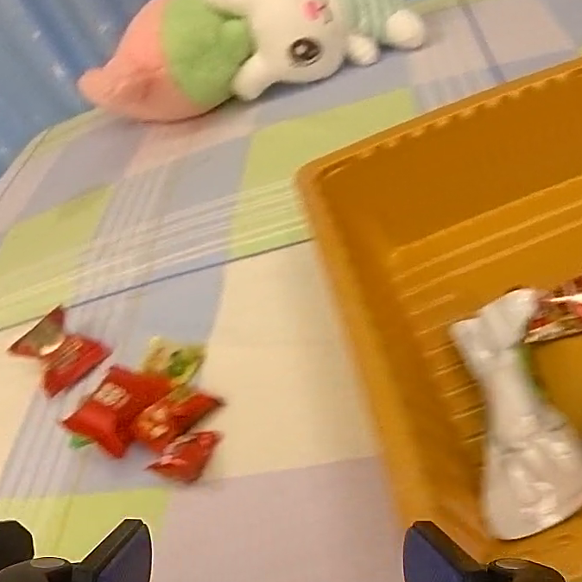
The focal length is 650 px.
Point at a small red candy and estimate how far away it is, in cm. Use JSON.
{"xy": [185, 407], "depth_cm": 34.9}
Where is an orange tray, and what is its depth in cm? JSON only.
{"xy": [559, 169], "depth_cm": 34.7}
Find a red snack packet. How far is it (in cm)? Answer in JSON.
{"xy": [104, 419], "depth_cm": 35.2}
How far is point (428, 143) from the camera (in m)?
0.34
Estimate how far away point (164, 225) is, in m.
0.51
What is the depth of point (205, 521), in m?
0.31
